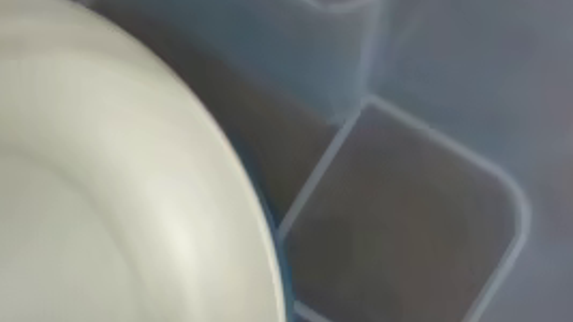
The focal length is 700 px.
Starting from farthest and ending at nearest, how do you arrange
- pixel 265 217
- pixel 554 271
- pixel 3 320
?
pixel 554 271
pixel 3 320
pixel 265 217

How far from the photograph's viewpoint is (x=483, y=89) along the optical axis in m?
0.251

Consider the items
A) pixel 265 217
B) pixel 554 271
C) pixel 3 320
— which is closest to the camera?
pixel 265 217

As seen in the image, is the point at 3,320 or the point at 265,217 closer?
the point at 265,217

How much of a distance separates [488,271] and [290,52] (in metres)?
0.102

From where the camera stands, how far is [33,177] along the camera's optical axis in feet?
0.713

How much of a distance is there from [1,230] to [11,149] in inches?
1.10

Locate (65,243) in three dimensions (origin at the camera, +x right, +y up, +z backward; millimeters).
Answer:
(-72, -27, -220)

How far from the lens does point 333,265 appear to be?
24.4cm

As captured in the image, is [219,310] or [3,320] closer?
[219,310]

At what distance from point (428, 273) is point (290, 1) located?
4.24 inches

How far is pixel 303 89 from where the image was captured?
251 mm

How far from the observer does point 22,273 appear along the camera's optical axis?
22.1 centimetres

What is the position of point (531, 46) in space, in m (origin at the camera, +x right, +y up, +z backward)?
(0.084, 0.040, -0.252)

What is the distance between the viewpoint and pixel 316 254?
24.4cm

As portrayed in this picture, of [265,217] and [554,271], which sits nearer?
[265,217]

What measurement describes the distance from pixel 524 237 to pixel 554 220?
0.47 inches

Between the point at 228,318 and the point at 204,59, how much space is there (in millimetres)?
101

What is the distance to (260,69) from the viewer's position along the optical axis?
0.252 m

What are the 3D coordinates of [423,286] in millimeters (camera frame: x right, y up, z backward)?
(46, -43, -242)

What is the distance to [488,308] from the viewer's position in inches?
9.51

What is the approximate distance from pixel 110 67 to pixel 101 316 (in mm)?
82

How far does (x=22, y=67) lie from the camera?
0.198 metres
